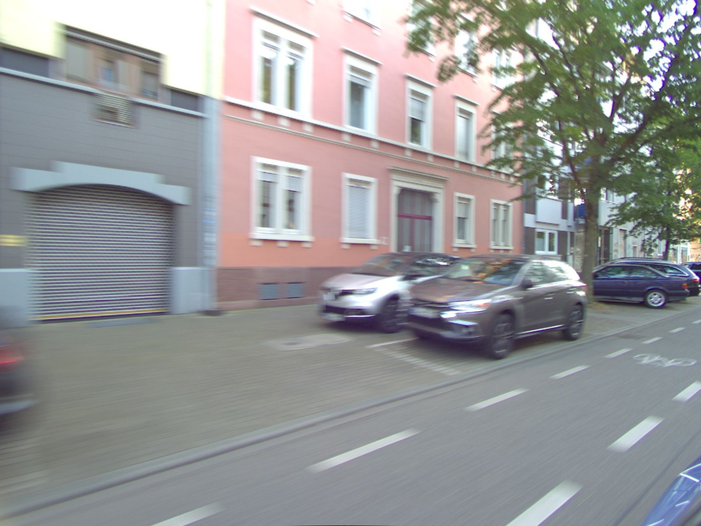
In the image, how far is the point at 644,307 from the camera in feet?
45.6

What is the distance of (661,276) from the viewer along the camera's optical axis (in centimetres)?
1431

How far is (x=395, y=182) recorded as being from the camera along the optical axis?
14.7m

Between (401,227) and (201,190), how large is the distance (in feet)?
24.1

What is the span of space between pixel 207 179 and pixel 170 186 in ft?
2.98

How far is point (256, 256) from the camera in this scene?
1131 centimetres

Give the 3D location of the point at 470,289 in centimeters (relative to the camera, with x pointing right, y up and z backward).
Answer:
(187, -40, -678)

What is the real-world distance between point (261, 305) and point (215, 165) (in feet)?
11.7

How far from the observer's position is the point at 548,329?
794cm

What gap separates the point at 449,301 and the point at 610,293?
35.7 feet

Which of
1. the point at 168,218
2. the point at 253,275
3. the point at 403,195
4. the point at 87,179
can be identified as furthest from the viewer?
the point at 403,195

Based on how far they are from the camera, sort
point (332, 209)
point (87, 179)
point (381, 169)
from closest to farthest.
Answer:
1. point (87, 179)
2. point (332, 209)
3. point (381, 169)

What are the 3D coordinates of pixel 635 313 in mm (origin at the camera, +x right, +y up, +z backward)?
(8140, -1373, -12564)

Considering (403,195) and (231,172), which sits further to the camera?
(403,195)

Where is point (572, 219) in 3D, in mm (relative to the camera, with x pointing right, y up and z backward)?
(12075, 2284, -23813)

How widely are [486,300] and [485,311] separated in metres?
0.18

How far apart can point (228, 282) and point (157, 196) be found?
2521 mm

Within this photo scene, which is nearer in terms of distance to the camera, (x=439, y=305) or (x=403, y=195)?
(x=439, y=305)

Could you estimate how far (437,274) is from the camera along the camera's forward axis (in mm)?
8077

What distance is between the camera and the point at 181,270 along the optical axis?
10002 mm

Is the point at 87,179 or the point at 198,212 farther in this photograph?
the point at 198,212

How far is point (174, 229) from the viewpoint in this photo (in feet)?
33.7

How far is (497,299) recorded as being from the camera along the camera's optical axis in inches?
260
